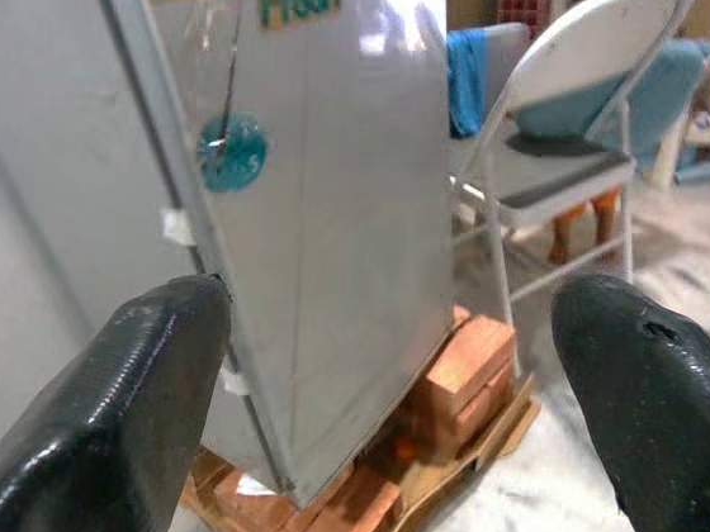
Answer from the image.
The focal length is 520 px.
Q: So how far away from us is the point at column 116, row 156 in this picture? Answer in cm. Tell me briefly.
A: Somewhere near 46.1 cm.
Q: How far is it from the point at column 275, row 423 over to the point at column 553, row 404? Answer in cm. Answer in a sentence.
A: It's about 68.7 cm.
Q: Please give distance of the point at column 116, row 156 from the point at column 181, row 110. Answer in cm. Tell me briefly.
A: Approximately 9.6 cm.
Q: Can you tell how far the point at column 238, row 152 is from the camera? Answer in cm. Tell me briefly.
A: About 46.0 cm.
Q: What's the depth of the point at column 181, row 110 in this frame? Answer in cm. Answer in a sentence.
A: Its depth is about 40.8 cm.
